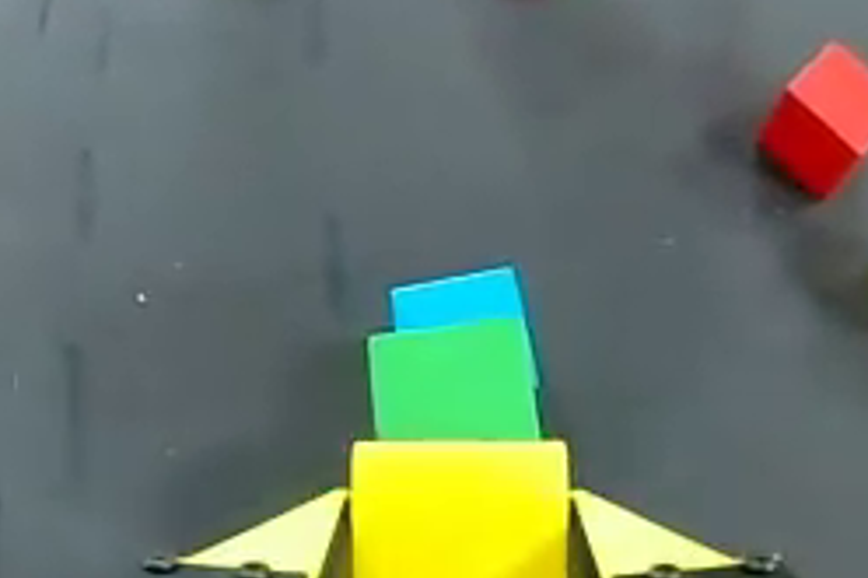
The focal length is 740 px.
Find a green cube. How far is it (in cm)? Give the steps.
Pixel: (442, 383)
Endpoints: (372, 380), (530, 380)
Span in pixels = 530 - 372 = 158 px
Real span ≈ 3.0 cm
Distance from the camera = focal length * real span / span in pixels = 740 * 3.0 / 158 = 14.1 cm
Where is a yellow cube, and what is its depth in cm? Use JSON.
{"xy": [460, 520], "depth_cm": 9.4}
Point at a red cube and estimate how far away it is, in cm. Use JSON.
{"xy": [838, 103], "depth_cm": 19.5}
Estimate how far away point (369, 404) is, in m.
0.19
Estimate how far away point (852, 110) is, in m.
0.19
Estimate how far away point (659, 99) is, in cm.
23.2
